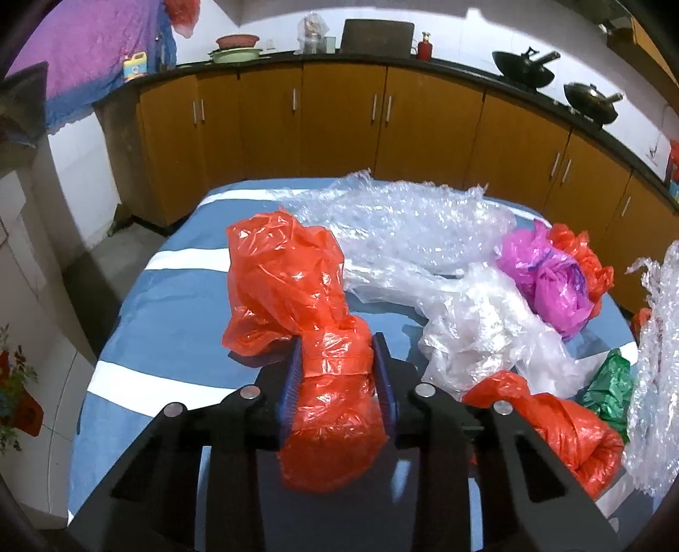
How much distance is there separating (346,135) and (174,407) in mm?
1133

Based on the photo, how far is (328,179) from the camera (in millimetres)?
345

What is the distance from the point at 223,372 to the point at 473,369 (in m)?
0.139

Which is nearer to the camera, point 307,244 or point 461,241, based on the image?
point 307,244

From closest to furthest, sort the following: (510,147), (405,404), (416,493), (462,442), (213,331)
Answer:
(462,442), (405,404), (416,493), (213,331), (510,147)

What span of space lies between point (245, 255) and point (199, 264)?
12.0 centimetres

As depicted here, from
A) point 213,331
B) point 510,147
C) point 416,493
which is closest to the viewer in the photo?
point 416,493

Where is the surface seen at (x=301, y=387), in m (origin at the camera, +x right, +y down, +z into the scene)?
(-0.015, 0.046, 0.099)

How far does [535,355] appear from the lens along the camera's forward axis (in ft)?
0.391

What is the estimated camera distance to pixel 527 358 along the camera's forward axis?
0.386 feet

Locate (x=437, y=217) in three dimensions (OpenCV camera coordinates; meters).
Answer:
(0.071, -0.042, 0.176)

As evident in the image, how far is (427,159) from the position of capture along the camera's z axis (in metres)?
0.925

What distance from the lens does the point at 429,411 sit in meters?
0.067

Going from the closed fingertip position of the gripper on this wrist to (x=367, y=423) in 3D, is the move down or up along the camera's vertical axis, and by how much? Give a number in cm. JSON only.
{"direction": "down", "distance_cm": 2.4}

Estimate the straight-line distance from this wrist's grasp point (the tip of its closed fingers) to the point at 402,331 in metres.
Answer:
0.059

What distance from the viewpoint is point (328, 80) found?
2.822 ft

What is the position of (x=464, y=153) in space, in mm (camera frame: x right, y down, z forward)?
(479, -468, 844)

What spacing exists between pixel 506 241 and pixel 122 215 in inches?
67.19

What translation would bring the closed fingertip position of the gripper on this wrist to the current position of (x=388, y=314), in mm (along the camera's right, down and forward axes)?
(35, -8, 52)

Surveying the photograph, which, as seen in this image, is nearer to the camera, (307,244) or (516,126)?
(307,244)

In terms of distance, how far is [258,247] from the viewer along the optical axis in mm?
119

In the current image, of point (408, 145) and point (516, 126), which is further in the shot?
point (408, 145)

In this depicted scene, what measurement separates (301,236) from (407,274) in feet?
0.252

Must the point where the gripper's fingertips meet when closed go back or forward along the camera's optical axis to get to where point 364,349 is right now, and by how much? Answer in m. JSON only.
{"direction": "back", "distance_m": 0.019}

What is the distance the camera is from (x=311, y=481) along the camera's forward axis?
84 millimetres

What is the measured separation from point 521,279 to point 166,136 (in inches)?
47.94

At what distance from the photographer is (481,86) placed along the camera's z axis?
2.123 feet
